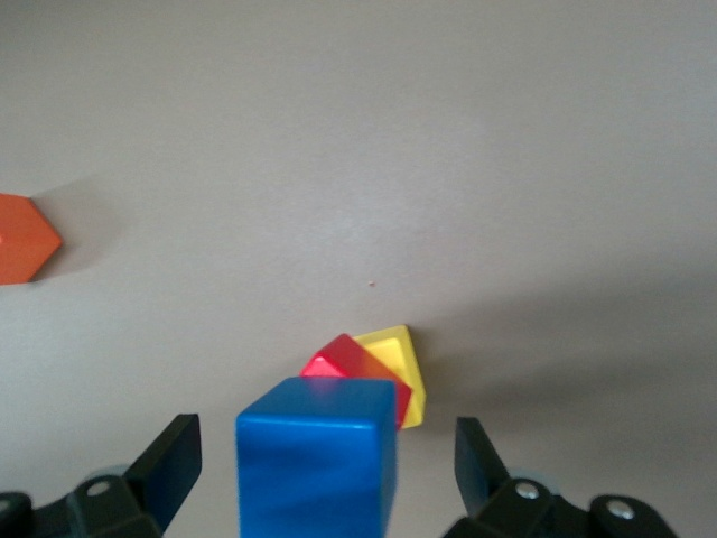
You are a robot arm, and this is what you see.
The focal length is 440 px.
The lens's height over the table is 0.28 m.
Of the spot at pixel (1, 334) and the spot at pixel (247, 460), the spot at pixel (247, 460) is higher.
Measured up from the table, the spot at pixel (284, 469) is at 0.15 m.
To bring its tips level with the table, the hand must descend 0.12 m.
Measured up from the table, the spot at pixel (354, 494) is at 0.15 m.
